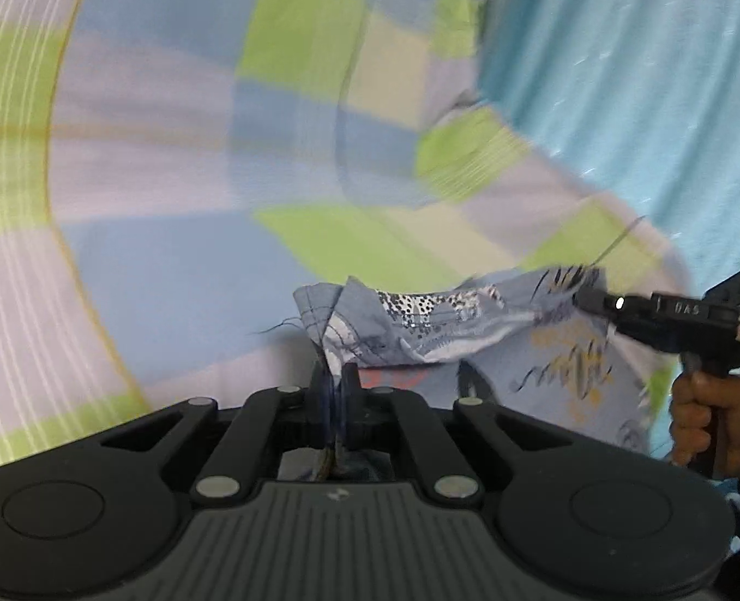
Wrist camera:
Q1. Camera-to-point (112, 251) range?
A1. 8.5 inches from the camera.

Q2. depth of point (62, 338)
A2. 6.0 inches or so.

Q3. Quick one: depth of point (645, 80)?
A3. About 22.3 inches from the camera.

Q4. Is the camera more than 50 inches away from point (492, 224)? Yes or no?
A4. No

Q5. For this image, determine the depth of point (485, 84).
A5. Approximately 30.1 inches.

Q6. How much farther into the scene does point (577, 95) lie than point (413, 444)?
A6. Approximately 22.8 inches.

